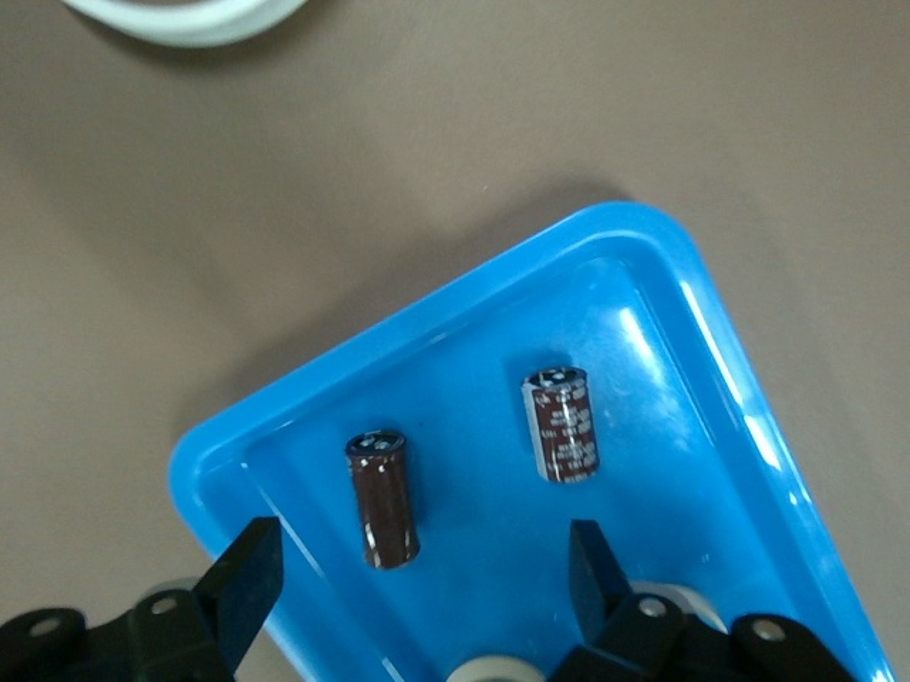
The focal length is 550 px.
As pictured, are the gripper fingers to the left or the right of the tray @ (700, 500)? Left
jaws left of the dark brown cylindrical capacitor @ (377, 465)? No
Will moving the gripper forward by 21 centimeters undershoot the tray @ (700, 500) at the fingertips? No
